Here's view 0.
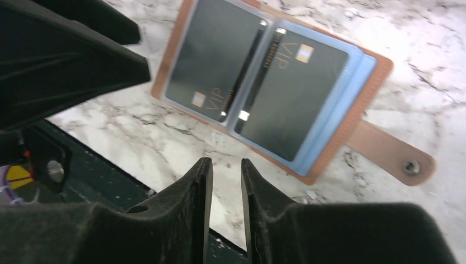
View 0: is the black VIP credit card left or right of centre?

right

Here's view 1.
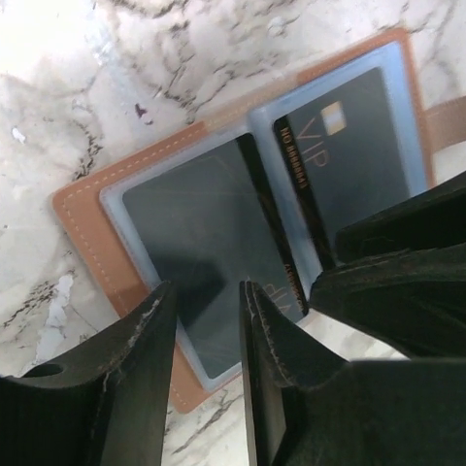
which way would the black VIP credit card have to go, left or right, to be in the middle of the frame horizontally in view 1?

left

